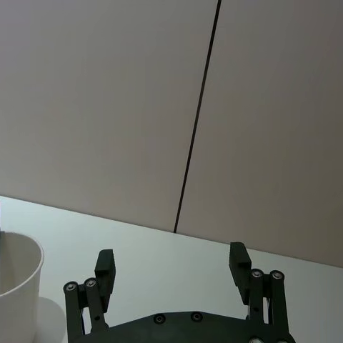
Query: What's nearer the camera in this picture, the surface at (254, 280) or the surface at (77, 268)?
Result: surface at (254, 280)
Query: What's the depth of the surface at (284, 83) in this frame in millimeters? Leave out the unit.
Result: 371
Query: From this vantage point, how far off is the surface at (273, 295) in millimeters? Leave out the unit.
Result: 145
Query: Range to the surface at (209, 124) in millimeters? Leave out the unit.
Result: 411
